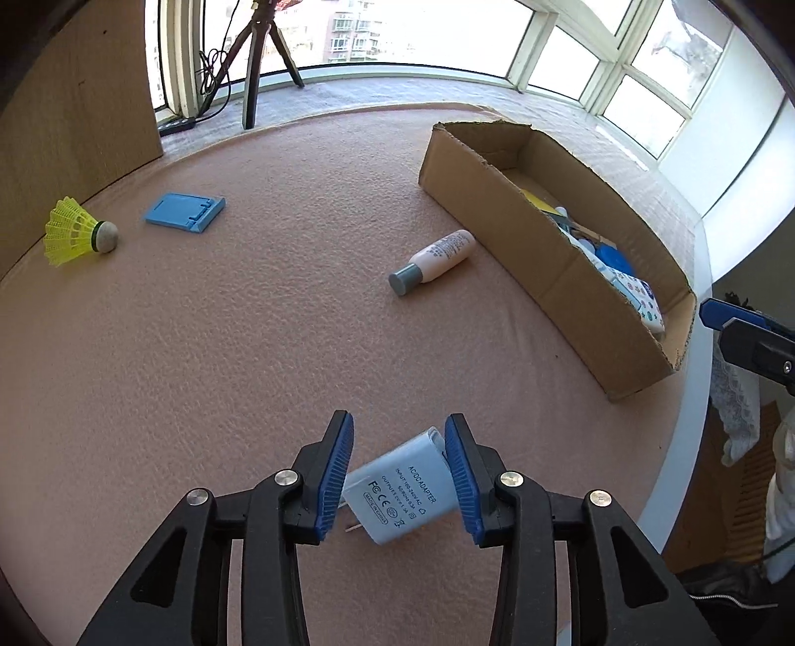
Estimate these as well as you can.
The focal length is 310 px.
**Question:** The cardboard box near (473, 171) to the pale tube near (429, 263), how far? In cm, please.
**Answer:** ~8 centimeters

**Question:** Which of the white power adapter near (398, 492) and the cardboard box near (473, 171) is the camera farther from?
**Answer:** the cardboard box

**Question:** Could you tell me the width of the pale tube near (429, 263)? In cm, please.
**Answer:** ~2 centimeters

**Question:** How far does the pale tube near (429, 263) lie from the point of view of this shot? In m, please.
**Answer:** ~0.19 meters

